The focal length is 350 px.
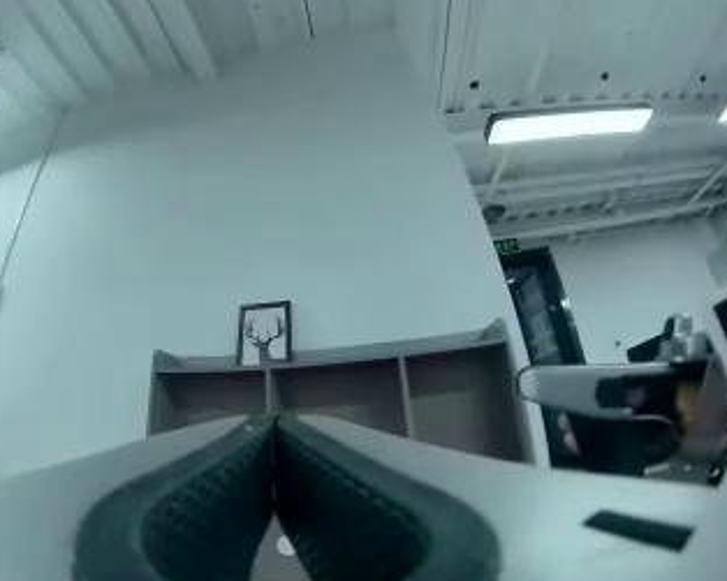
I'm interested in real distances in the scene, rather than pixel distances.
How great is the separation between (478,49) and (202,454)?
2262 mm

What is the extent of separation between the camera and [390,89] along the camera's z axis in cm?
133.3

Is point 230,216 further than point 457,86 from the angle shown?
No

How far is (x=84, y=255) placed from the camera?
3.499 ft

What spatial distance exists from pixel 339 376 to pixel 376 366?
0.111 m

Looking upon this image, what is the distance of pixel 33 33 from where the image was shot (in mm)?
948

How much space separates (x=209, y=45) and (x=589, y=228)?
395.2 cm

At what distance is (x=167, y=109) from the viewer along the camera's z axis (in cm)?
134.9

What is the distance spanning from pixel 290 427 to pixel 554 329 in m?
4.265

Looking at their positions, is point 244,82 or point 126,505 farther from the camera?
point 244,82

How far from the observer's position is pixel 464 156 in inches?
97.28

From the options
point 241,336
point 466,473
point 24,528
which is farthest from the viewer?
point 241,336

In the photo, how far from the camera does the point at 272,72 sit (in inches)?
55.51

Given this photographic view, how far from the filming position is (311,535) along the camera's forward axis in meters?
0.093

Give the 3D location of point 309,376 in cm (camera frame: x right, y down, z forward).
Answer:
(-13.6, 22.8, 91.5)

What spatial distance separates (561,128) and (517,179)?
1008mm

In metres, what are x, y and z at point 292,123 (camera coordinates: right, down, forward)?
(-0.259, -0.666, 1.275)

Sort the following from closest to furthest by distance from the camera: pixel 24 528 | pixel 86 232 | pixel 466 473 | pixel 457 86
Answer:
1. pixel 24 528
2. pixel 466 473
3. pixel 86 232
4. pixel 457 86

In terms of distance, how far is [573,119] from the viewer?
177.9cm

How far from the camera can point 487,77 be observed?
1.919m

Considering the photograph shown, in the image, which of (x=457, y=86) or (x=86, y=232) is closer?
(x=86, y=232)

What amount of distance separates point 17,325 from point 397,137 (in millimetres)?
1672

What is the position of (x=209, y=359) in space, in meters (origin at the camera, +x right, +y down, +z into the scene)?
(-0.429, 0.211, 0.934)
